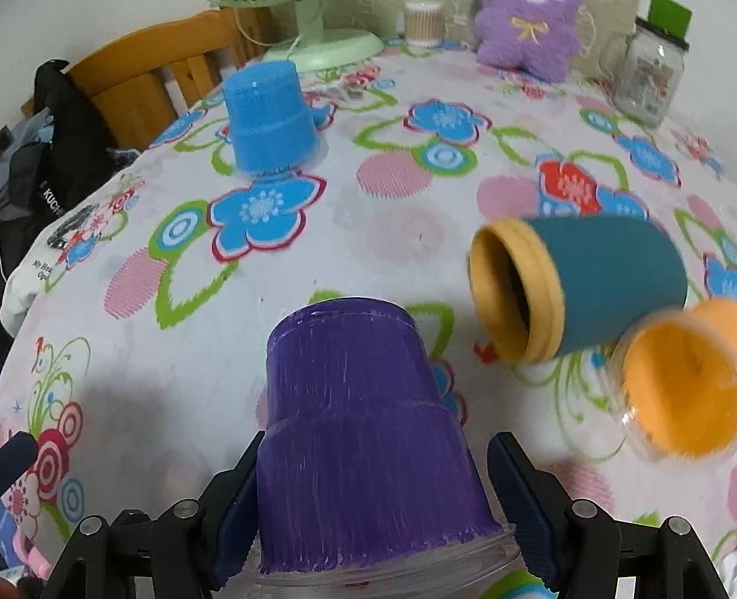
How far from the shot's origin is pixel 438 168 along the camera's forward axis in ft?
0.794

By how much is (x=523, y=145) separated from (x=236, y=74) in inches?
9.11

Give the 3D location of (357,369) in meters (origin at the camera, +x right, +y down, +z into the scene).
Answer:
(-0.003, 0.018, 0.088)

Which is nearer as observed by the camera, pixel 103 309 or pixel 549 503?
pixel 549 503

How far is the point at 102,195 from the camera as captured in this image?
0.291 meters

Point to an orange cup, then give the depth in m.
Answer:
(687, 379), 0.138 m

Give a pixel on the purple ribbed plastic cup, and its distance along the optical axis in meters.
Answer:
(365, 442), 0.074 meters

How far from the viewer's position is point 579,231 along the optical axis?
132mm

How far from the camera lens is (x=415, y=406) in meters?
0.083

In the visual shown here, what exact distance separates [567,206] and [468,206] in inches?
2.95

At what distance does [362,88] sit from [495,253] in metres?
0.275

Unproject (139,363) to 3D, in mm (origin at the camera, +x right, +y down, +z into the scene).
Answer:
(-138, 33, 178)

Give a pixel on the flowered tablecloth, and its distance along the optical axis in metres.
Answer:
(388, 229), 0.211 metres

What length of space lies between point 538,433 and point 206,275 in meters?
0.207

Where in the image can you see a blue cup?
(273, 120)

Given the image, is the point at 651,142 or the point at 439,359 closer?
the point at 439,359

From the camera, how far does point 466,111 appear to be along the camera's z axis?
0.961ft

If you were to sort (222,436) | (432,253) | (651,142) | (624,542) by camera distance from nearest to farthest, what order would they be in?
(624,542) < (222,436) < (432,253) < (651,142)

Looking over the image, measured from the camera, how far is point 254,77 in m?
0.198

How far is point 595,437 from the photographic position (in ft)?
0.440

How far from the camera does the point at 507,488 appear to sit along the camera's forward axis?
85 mm
